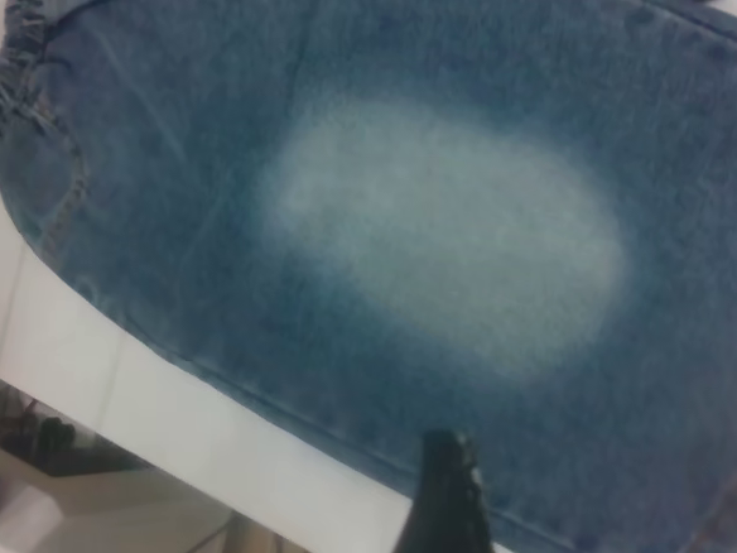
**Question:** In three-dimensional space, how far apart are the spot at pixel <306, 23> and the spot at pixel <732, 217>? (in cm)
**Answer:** 22.4 cm

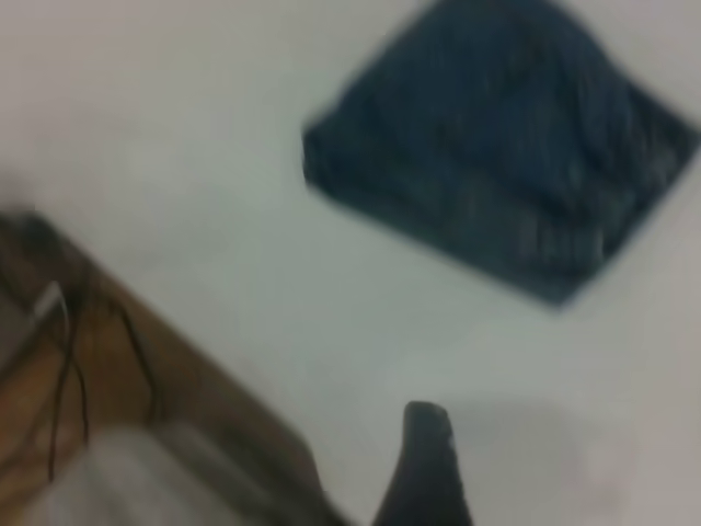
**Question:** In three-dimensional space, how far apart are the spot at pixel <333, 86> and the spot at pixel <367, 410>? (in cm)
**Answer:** 27.3 cm

